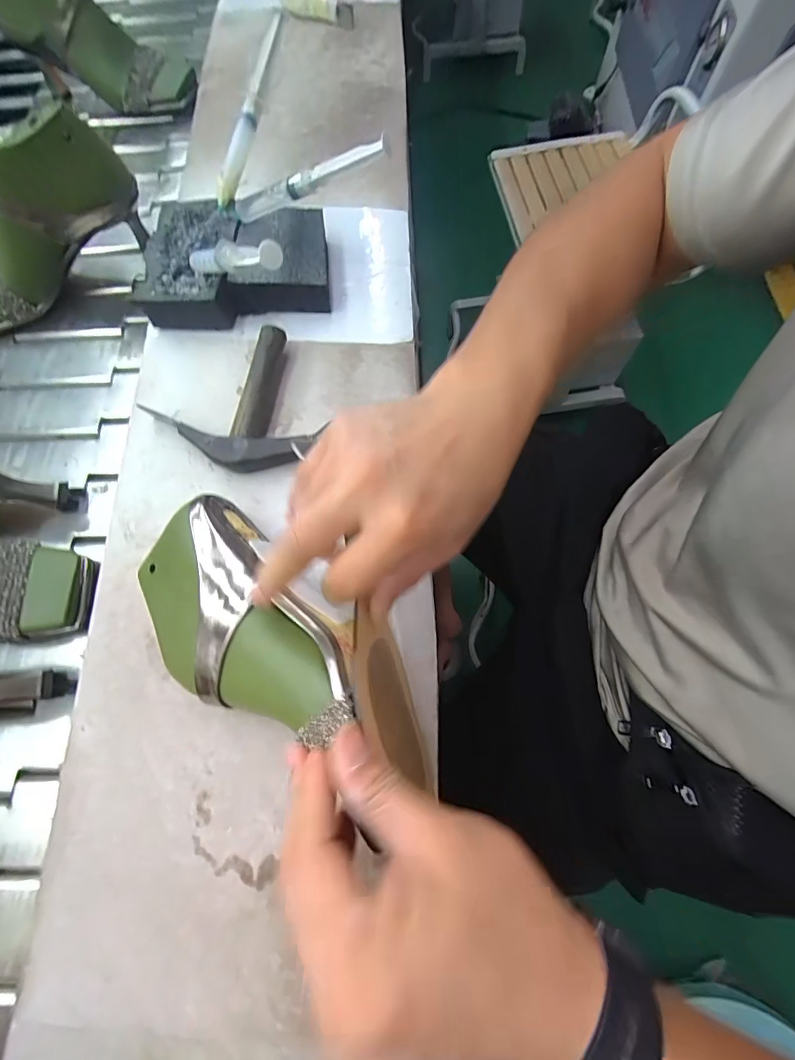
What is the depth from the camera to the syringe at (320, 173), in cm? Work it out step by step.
Edges: (235, 215), (387, 145)
True span parallel to the image plane ≈ 13.9 cm
Span in pixels = √((387 − 235)² + (215 − 145)²) = 167 px
Focal length ≈ 430 px
Distance from the camera = focal length × true span ÷ span in pixels = 430 × 13.9 ÷ 167 = 35.8 cm
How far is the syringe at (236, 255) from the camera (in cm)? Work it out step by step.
Edges: (189, 259), (283, 253)
True span parallel to the image plane ≈ 7.1 cm
Span in pixels = √((283 − 189)² + (259 − 253)²) = 94 px
Distance from the camera = focal length × true span ÷ span in pixels = 430 × 7.1 ÷ 94 = 32.5 cm
